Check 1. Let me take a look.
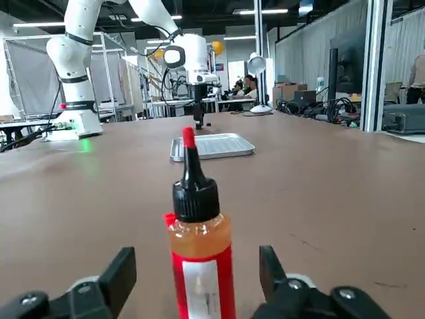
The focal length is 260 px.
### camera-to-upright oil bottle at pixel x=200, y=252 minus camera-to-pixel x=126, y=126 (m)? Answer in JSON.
{"answer_m": -1.313}

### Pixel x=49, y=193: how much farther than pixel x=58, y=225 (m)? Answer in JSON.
{"answer_m": 0.117}

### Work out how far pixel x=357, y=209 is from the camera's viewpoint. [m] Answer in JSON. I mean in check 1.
{"answer_m": 0.299}

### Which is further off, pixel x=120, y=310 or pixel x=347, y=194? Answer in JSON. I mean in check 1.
{"answer": "pixel x=347, y=194"}

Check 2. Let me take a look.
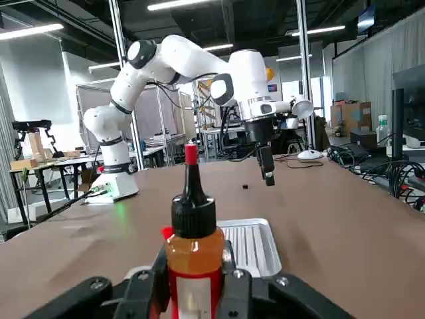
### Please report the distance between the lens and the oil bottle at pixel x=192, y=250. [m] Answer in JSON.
{"answer_m": 0.114}

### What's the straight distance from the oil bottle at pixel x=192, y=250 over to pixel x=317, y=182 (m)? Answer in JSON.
{"answer_m": 0.981}

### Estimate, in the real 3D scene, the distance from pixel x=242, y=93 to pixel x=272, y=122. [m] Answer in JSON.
{"answer_m": 0.108}

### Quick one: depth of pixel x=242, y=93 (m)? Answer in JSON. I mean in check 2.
{"answer_m": 0.668}

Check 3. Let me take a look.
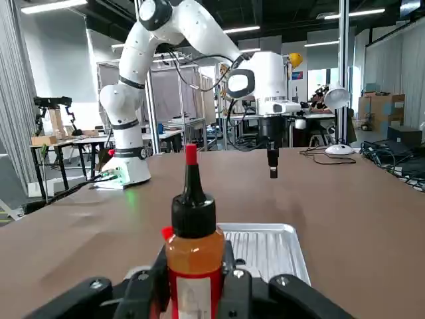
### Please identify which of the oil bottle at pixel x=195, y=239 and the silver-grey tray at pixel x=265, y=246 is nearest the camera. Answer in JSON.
{"answer": "oil bottle"}

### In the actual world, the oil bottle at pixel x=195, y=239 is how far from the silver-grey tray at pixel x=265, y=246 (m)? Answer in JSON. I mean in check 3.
{"answer_m": 0.454}

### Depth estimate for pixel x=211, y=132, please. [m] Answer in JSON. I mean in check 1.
{"answer_m": 0.955}

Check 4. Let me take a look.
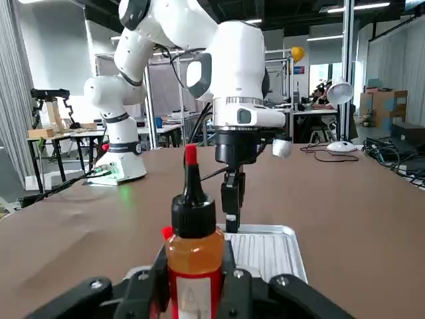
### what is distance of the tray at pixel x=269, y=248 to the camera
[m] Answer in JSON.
{"answer_m": 0.503}

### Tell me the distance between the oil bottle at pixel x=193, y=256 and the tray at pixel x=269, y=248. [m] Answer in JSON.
{"answer_m": 0.427}

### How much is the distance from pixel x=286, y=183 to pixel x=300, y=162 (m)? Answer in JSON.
{"answer_m": 0.283}

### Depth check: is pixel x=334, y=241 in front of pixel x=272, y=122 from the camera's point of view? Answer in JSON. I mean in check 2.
{"answer": true}

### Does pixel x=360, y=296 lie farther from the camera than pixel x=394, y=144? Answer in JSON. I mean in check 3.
{"answer": false}

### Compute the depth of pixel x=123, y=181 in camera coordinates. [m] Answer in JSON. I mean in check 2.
{"answer_m": 1.103}

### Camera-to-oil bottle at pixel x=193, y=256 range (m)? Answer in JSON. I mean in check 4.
{"answer_m": 0.114}

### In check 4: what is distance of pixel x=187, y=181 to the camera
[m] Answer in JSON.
{"answer_m": 0.117}

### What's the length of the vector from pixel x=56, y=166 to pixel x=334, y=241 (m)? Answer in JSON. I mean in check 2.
{"answer_m": 3.256}

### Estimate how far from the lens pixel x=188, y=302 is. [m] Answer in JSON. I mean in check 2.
{"answer_m": 0.117}

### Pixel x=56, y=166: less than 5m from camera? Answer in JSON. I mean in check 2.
{"answer": true}

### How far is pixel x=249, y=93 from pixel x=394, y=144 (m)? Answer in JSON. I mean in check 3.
{"answer_m": 0.908}

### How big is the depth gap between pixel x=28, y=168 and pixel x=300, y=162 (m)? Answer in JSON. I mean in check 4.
{"answer_m": 2.167}

